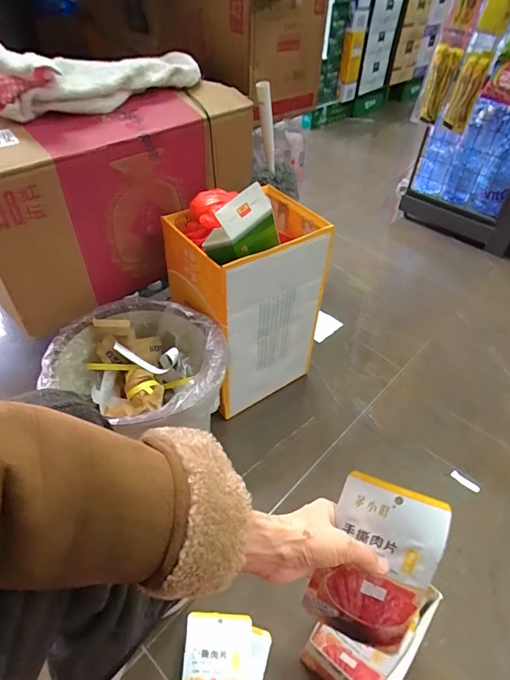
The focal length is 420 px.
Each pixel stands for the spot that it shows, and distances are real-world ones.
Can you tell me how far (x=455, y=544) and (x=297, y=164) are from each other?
870mm

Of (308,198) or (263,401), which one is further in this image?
(308,198)

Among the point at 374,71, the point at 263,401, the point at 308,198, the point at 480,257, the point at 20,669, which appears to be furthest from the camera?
the point at 374,71

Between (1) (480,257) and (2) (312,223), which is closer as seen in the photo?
(2) (312,223)

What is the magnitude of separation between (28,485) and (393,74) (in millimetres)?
2398

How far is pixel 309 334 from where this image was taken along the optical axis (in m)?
0.910

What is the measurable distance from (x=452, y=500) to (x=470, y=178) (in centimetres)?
98.5

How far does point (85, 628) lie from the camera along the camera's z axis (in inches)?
18.81

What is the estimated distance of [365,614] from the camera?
0.398 meters

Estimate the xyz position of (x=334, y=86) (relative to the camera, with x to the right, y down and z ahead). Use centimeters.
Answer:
(34.9, -111.4, 184.3)

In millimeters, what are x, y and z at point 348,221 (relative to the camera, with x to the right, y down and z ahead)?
(393, -499, 1773)

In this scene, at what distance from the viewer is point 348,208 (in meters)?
1.825

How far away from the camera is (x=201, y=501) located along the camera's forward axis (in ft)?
1.003

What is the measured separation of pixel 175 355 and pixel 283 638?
0.475 m

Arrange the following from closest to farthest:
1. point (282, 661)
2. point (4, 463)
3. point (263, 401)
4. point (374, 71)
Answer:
point (4, 463)
point (282, 661)
point (263, 401)
point (374, 71)

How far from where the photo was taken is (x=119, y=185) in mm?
691

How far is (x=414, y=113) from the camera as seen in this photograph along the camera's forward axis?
123.5 centimetres

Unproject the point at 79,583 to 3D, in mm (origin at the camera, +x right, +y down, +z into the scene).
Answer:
(-121, 167, 288)

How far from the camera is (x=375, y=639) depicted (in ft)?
1.313

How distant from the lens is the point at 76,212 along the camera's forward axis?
2.351ft

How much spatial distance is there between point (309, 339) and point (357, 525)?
56.3 centimetres

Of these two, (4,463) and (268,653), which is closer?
(4,463)
